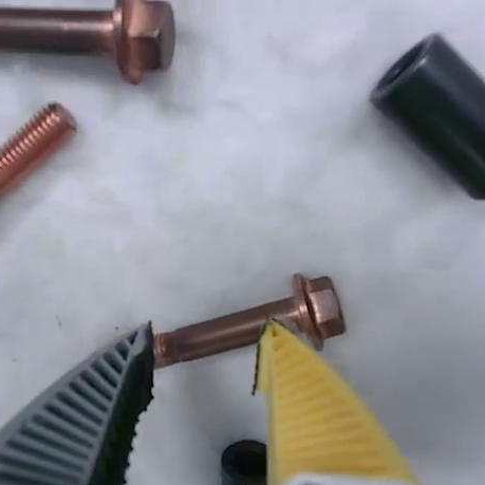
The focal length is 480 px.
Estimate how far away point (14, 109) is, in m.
0.11
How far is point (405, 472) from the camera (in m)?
0.08
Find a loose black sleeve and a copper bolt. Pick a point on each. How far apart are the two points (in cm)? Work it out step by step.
Loose black sleeve: at (450, 117), depth ≈ 9.5 cm
Copper bolt: at (249, 322), depth ≈ 12.2 cm
Difference across the image ≈ 5.7 cm
Depth difference = 12.2 − 9.5 = 2.7 cm
Distance = √(difference across the image² + depth difference²) = √(5.7² + 2.7²) = 6.3 cm
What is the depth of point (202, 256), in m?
0.12
